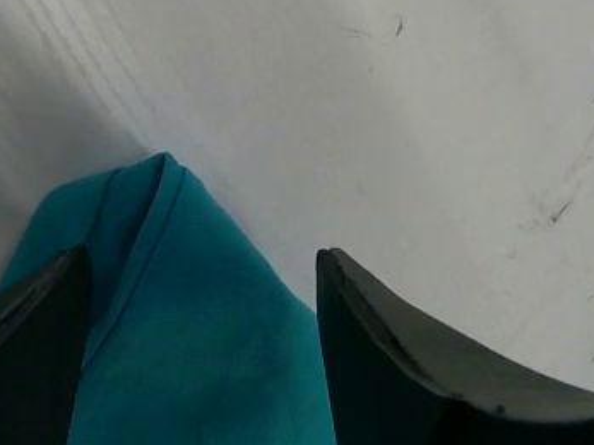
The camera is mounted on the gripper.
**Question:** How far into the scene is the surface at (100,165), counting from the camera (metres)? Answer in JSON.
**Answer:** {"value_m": 0.161}

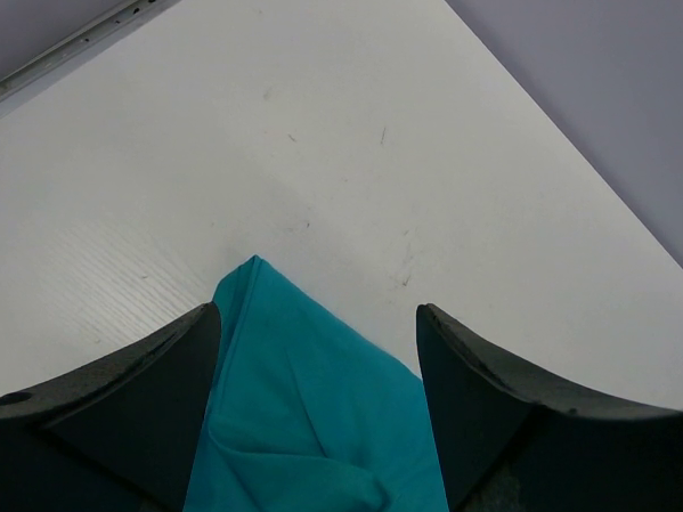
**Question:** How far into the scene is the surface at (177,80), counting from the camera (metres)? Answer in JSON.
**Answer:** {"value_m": 0.336}

